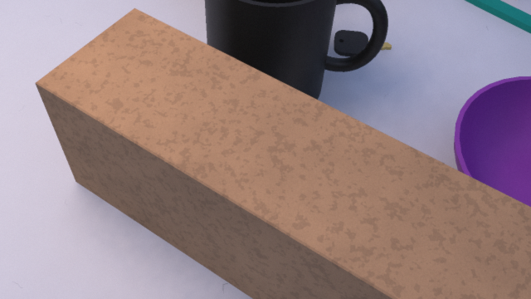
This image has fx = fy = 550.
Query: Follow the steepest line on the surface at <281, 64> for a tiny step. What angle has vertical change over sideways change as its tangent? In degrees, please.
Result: 90
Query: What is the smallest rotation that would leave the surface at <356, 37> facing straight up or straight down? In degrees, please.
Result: 0
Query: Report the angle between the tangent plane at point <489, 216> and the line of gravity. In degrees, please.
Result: 90
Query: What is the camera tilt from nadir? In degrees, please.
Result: 38
